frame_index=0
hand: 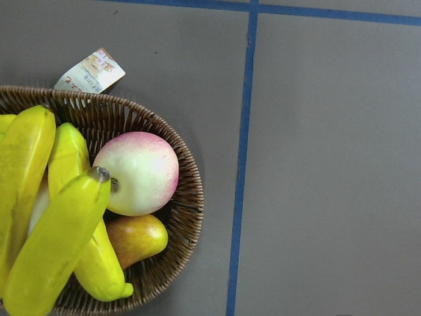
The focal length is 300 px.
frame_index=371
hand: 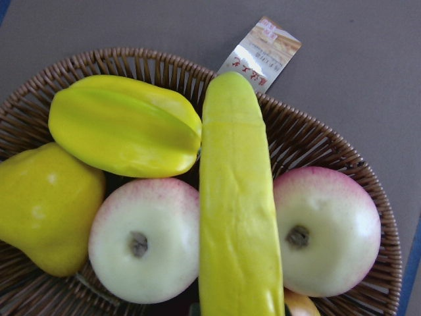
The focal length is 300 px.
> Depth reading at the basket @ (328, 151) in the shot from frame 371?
226mm
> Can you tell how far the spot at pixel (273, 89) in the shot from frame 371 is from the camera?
263mm
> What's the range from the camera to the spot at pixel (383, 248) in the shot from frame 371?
215mm
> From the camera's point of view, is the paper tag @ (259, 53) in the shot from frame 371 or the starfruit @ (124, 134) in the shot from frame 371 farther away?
the paper tag
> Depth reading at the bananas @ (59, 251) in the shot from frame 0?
220mm
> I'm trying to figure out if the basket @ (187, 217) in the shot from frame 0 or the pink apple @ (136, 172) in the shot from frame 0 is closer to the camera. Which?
the pink apple
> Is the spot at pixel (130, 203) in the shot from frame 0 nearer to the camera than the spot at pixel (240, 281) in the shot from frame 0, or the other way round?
the spot at pixel (130, 203) in the shot from frame 0
